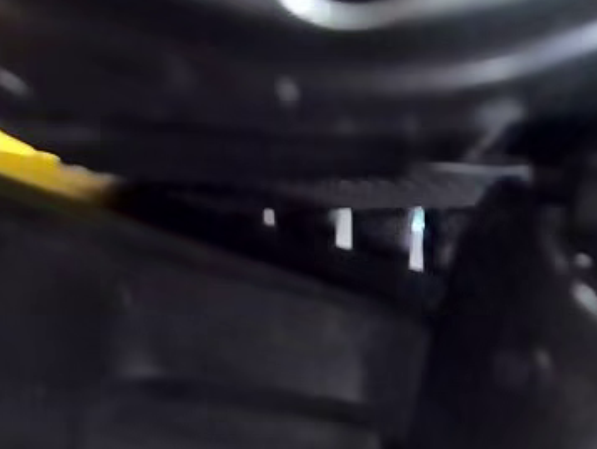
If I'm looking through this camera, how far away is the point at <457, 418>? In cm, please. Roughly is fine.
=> 6 centimetres
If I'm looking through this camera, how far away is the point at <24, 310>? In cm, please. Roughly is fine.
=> 9 centimetres
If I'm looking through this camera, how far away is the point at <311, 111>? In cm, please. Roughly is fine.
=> 5 centimetres
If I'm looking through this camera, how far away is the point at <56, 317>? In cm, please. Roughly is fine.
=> 9 centimetres
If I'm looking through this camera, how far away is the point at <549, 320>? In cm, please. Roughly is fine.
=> 4 centimetres
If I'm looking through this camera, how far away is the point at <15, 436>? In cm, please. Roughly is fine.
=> 9 centimetres
